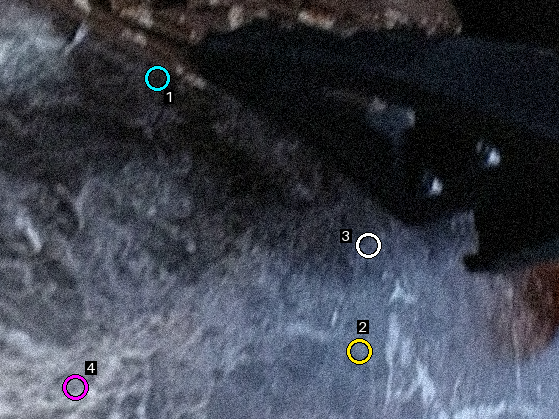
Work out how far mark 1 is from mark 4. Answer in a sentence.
My estimate is 0.064 metres.
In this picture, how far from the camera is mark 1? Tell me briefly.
Approximately 0.107 metres.
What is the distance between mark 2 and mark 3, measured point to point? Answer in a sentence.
They're about 0.031 metres apart.
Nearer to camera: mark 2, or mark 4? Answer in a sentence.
Mark 4 sits closer.
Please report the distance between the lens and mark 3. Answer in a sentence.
Mark 3 sits about 0.157 metres away.
